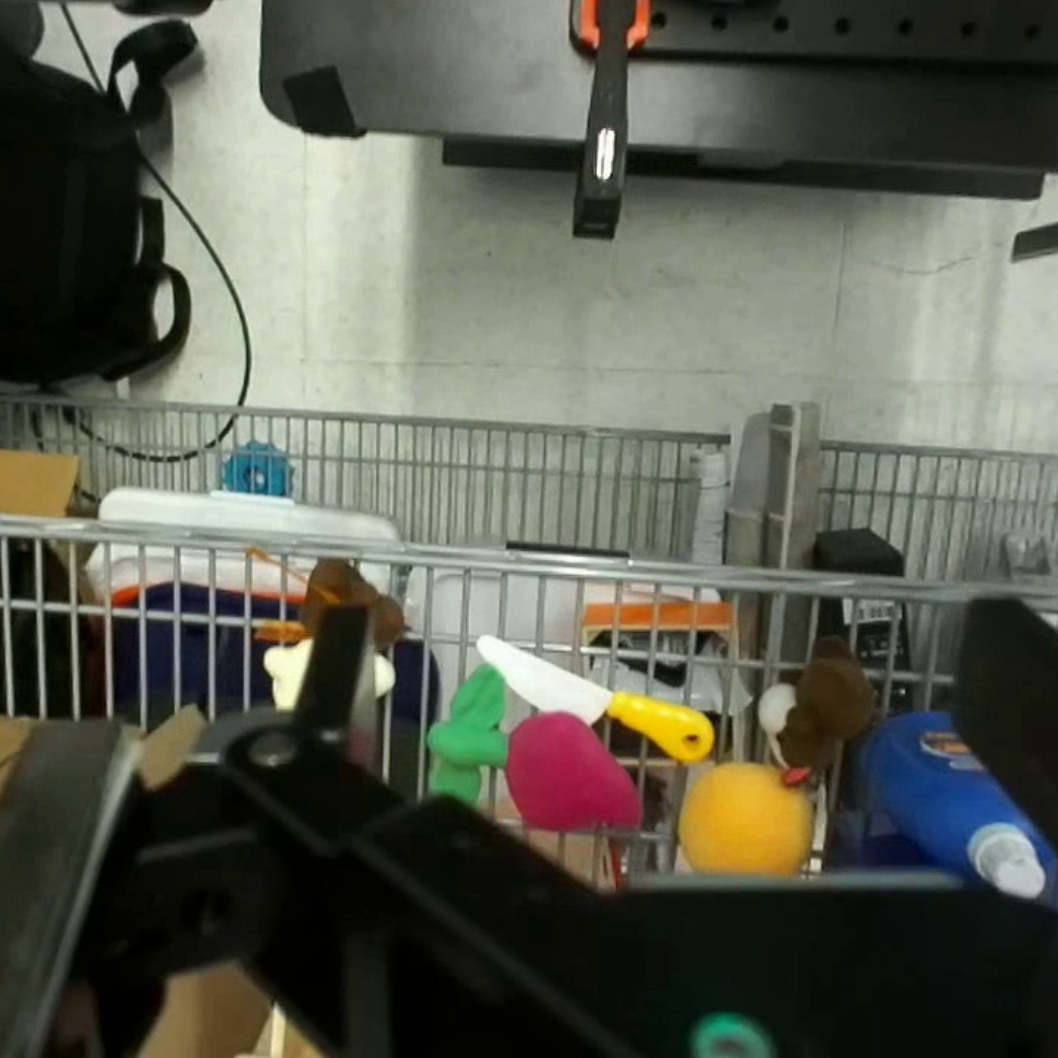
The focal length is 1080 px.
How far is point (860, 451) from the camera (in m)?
1.13
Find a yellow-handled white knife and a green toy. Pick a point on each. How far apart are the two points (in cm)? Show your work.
Yellow-handled white knife: pixel (556, 688), depth ≈ 56.9 cm
Green toy: pixel (463, 739), depth ≈ 58.1 cm
Gap in the image plane ≈ 5.7 cm
Depth gap = 58.1 − 56.9 = 1.2 cm
Distance = √(gap in the image plane² + depth gap²) = √(5.7² + 1.2²) = 5.8 cm
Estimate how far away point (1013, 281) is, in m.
1.19
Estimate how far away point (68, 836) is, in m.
0.10
